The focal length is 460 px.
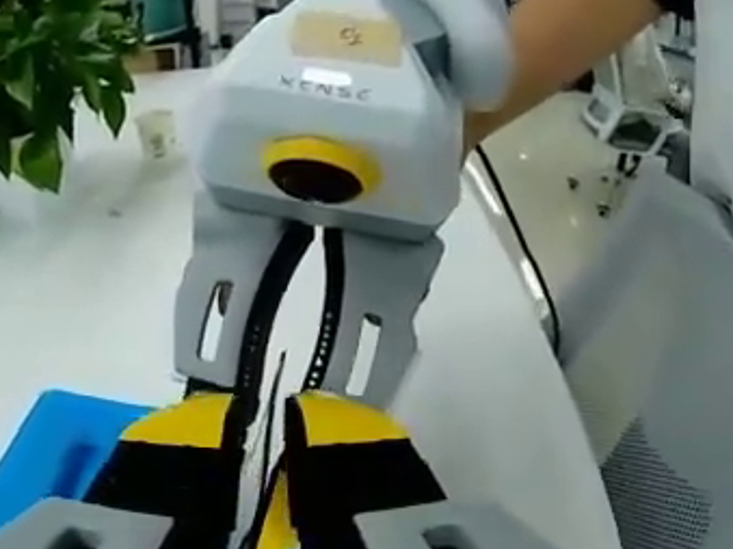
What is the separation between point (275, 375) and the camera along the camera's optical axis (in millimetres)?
340

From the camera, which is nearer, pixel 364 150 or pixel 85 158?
pixel 364 150

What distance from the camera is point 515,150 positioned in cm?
297.9

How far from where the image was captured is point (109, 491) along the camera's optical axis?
0.061m

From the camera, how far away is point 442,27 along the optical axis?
10.2cm

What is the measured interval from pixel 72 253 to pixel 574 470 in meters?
0.541

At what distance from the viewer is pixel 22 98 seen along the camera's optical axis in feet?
1.074

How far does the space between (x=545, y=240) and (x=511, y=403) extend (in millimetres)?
1854

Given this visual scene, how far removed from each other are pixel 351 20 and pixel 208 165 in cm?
5.3

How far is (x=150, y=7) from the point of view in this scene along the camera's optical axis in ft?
4.397

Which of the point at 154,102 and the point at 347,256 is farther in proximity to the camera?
the point at 154,102

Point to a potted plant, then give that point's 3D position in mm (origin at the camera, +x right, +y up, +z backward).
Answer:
(1, 68), at (-381, 209, -330)

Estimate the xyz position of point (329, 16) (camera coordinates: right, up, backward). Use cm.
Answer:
(-0.6, 6.0, -9.4)

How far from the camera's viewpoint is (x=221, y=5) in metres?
4.884

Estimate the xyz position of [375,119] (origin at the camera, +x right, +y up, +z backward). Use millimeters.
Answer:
(2, 32, -90)

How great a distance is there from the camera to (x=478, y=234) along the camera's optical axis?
0.528 meters

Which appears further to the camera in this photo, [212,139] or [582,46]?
[582,46]

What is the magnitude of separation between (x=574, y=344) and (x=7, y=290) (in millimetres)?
567
